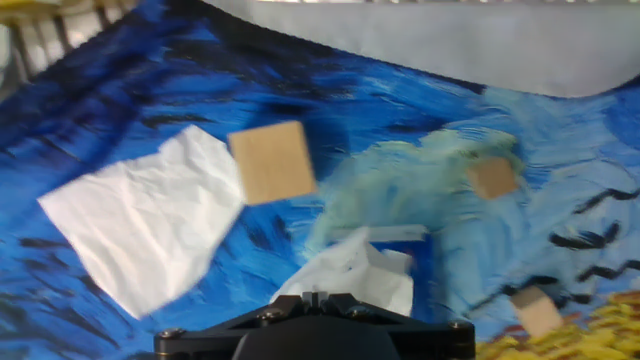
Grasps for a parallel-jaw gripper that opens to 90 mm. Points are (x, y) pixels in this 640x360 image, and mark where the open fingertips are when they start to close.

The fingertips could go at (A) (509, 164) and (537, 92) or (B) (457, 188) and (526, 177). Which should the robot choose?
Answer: B

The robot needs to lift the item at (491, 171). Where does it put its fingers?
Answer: [[465, 189], [515, 165]]

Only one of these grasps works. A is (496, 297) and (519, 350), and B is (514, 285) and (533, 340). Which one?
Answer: B

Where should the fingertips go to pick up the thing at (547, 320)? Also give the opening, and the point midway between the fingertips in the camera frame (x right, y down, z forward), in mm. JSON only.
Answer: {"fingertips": [[506, 321], [556, 297]], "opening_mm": 53, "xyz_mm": [201, 129, 438]}

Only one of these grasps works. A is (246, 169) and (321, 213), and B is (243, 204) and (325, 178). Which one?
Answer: B

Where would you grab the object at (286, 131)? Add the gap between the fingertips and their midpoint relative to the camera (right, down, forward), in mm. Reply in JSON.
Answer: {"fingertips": [[230, 170], [321, 151]], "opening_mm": 82, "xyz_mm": [-41, -13, 396]}

